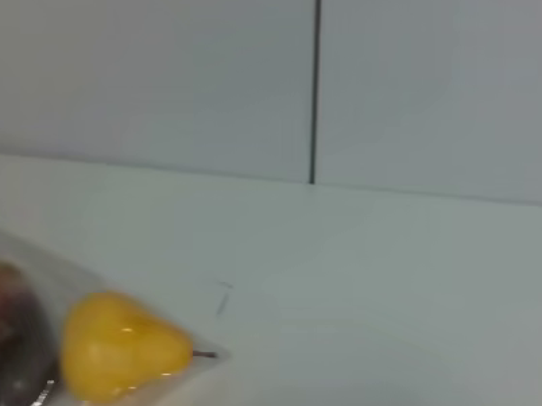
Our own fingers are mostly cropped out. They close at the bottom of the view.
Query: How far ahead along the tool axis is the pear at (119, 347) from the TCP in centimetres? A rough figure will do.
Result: 36 cm.
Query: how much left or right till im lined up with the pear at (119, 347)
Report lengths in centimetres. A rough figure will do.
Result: Probably 11 cm left.
